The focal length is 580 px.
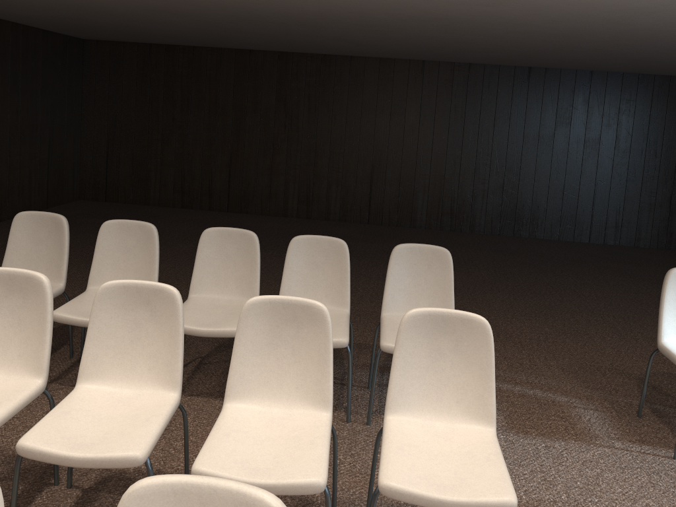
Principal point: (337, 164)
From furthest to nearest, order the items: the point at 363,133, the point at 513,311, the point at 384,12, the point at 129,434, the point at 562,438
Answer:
the point at 363,133 > the point at 513,311 > the point at 384,12 > the point at 562,438 > the point at 129,434

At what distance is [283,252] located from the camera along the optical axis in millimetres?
6617

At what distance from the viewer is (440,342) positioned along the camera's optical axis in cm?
234

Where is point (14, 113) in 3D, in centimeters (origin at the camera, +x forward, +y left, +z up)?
(726, 406, 63)

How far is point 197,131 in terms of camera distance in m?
8.72

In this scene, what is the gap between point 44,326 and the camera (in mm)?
2408

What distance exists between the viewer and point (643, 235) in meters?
8.30

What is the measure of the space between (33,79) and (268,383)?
6.74 metres

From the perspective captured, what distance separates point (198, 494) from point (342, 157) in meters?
7.45

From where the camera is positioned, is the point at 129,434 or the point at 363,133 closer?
the point at 129,434

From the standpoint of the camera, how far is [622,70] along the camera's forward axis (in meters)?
7.83

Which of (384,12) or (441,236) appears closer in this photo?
(384,12)

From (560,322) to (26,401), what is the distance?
4.11 metres

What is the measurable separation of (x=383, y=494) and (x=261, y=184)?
6992mm

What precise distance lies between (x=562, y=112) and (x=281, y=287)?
613 cm

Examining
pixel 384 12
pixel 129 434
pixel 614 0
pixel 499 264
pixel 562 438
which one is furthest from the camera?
pixel 499 264

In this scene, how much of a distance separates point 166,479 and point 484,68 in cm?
781

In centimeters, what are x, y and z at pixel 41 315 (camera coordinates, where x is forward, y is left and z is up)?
(242, 124, -63)

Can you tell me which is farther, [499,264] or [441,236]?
[441,236]

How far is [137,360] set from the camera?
2.41 meters

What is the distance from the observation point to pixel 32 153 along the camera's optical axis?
7.68 m

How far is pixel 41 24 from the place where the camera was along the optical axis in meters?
7.12

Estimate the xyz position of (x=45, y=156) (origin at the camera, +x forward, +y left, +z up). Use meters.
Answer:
(8.01, 4.04, 0.10)
